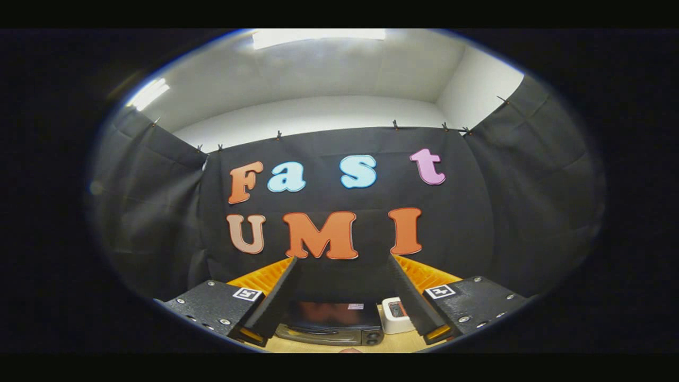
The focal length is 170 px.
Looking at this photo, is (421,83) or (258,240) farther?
(421,83)

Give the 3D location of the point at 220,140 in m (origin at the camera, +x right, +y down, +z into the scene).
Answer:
(-1.477, -0.786, 1.590)

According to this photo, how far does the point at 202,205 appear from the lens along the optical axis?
0.78m

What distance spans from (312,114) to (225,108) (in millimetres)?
1268

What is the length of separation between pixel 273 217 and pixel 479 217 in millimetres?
974

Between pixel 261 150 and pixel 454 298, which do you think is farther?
pixel 261 150

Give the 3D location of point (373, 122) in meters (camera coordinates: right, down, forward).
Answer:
(0.318, -0.915, 1.667)

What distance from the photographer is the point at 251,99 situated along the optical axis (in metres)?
1.59

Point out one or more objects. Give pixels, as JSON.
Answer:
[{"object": "toaster oven", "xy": [329, 322]}, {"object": "light wooden tabletop", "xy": [319, 347]}]

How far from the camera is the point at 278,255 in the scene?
0.69 meters

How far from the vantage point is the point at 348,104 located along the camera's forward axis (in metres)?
1.73

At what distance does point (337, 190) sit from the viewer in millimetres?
725

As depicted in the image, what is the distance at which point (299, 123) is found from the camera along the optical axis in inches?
64.84

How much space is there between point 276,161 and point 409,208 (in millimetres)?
673

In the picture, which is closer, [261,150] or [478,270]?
[478,270]

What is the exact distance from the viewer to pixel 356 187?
0.72 metres

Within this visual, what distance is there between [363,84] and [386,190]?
5.687ft

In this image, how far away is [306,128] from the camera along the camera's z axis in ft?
5.36
